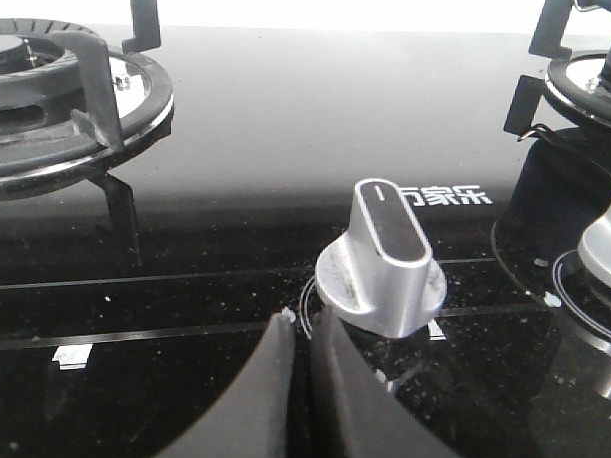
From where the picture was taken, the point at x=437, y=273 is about 6.4 in away.
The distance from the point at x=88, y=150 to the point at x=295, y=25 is 12.7 in.
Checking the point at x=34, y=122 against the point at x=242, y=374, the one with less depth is the point at x=242, y=374.
